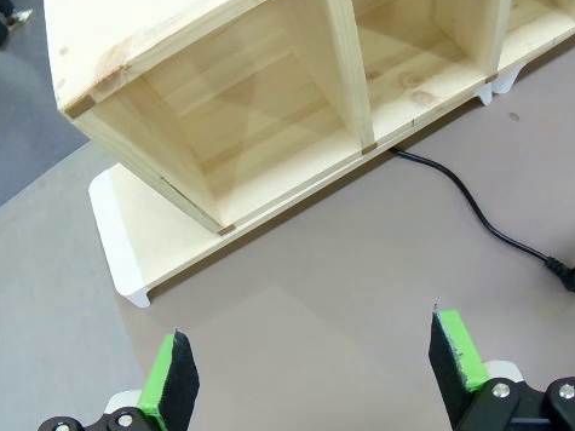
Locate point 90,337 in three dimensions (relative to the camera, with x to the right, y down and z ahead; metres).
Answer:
(-0.756, 0.474, 1.529)

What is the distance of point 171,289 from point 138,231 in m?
0.090

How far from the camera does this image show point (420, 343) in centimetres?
47.0

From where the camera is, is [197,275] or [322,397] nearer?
[322,397]

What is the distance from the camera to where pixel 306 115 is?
53.0cm

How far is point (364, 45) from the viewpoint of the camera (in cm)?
54.0

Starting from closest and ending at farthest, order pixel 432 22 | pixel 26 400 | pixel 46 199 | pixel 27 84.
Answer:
1. pixel 432 22
2. pixel 26 400
3. pixel 46 199
4. pixel 27 84

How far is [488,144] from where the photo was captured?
526 millimetres

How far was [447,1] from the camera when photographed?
467 millimetres

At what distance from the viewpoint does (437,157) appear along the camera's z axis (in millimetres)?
539

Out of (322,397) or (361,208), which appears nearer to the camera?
(322,397)

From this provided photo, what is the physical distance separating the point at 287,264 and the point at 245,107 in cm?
20.9

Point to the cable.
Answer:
[486, 218]

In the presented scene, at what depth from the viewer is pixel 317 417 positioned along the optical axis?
471mm

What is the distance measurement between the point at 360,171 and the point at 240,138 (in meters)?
0.159

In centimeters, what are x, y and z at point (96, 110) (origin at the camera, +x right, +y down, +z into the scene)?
(-13.1, -7.2, 27.6)

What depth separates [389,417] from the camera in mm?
450

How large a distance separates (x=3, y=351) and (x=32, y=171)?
88.4cm
